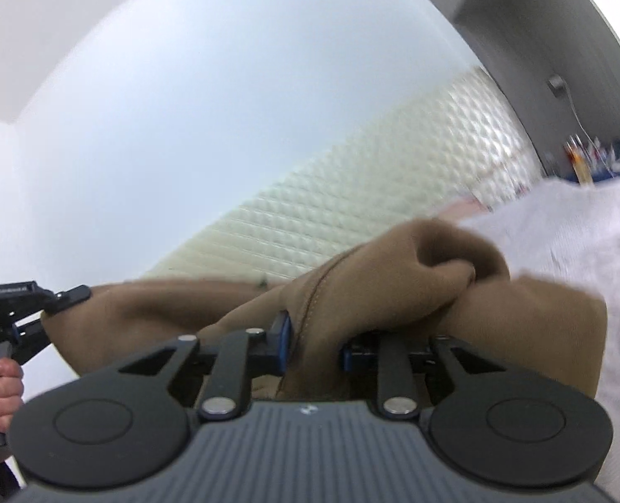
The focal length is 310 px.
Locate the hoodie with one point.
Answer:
(389,277)

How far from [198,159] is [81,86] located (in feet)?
3.269

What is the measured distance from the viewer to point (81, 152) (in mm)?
1243

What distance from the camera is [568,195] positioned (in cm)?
57.0

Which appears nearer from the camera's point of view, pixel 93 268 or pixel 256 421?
pixel 256 421

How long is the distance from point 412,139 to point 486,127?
0.984ft

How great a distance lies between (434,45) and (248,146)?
0.893 meters

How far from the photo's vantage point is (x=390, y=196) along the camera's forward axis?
0.990m

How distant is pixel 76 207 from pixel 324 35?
1471 mm

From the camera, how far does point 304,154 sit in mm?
1119

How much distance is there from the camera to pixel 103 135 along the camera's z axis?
1.221 meters

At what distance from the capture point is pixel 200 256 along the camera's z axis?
112.1 centimetres

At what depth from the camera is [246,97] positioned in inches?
44.52

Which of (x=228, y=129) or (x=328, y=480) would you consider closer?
(x=328, y=480)

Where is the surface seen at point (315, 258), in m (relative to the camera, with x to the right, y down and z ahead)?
(0.019, 0.025, 1.041)

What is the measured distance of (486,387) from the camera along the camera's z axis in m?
0.058

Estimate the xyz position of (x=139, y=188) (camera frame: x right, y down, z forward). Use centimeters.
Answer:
(-77.0, -28.2, 122.9)

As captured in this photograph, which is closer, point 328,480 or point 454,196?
point 328,480
